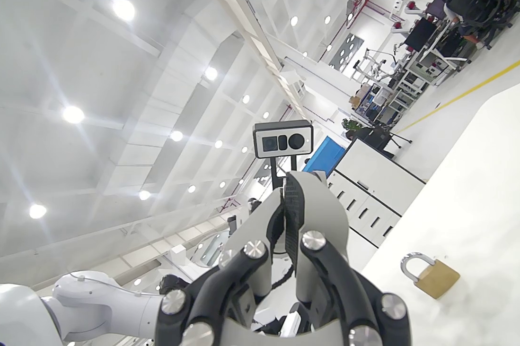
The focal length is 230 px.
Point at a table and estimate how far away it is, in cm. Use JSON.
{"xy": [512, 162], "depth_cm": 29.2}
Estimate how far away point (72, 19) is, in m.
2.449
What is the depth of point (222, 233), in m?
6.701
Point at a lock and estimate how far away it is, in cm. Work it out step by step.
Position in the image: (437, 281)
Edges: (417, 287), (437, 259)
Span in the image = sqrt((437 - 417)**2 + (287 - 259)**2) = 34 px
Physical span ~ 4.4 cm
Depth = focal length * physical span / span in the image = 230 * 4.4 / 34 = 29.8 cm
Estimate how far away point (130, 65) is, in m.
3.274
